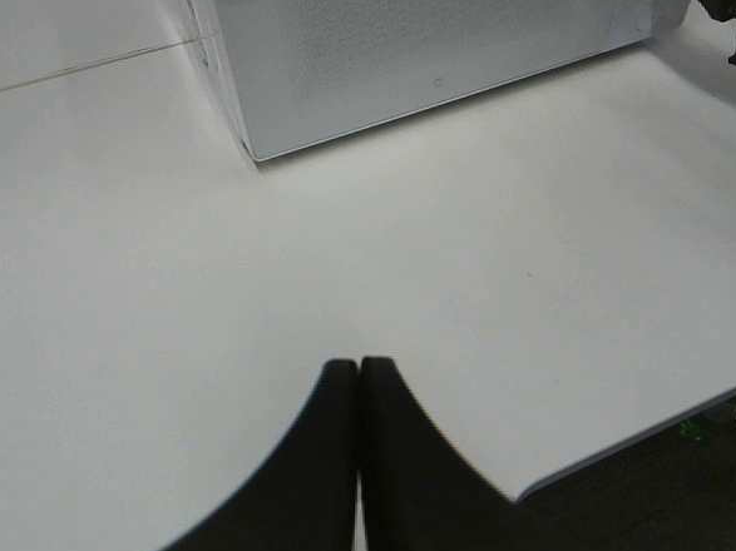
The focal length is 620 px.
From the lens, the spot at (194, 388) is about 40 cm away.
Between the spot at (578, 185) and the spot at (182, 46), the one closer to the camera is the spot at (578, 185).
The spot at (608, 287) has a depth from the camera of 43 cm.
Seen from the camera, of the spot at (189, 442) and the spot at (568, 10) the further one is the spot at (568, 10).
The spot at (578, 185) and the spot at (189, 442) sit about 34 cm from each other.
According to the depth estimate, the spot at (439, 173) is 51 cm from the camera.
